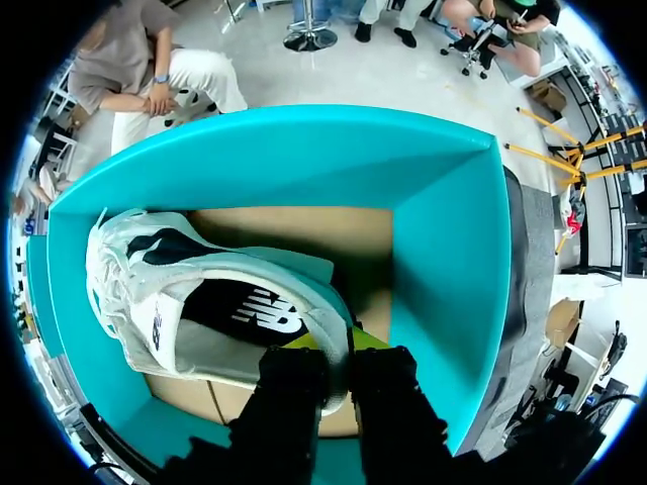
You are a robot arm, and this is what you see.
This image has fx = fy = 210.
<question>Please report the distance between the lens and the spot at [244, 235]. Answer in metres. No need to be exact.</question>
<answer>Roughly 0.18m from the viewpoint.</answer>
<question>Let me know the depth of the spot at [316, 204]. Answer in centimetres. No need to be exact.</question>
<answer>Maybe 18cm.</answer>
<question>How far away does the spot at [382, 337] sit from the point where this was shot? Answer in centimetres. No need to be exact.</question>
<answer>Looks like 19cm.</answer>
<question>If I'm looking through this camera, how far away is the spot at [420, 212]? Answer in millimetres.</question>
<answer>I'd estimate 135mm.</answer>
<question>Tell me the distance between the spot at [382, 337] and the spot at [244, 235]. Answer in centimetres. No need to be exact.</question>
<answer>Roughly 17cm in a straight line.</answer>
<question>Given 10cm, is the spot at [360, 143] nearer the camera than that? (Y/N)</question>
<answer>Y</answer>
